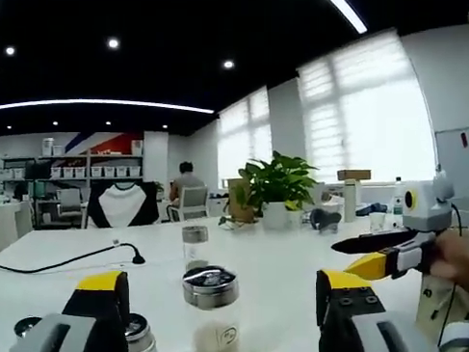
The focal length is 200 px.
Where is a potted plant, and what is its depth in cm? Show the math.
Position in the image: (280, 183)
Edge pixels: (253, 209), (303, 159)
Size in the image = sqrt((303 - 253)^2 + (209 - 159)^2) = 71 px
Actual size ≈ 33.0 cm
Distance = focal length * actual size / size in the image = 200 * 33.0 / 71 = 93.0 cm
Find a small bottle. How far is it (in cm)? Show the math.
Position in the image: (195, 236)
Edge pixels: (183, 249), (208, 247)
Size in the image = sqrt((208 - 183)^2 + (249 - 247)^2) = 25 px
Actual size ≈ 5.1 cm
Distance = focal length * actual size / size in the image = 200 * 5.1 / 25 = 40.8 cm
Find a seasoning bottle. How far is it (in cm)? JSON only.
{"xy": [210, 286], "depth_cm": 16.1}
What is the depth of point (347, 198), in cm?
91.1
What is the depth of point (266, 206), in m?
0.92
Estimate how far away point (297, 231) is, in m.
0.83
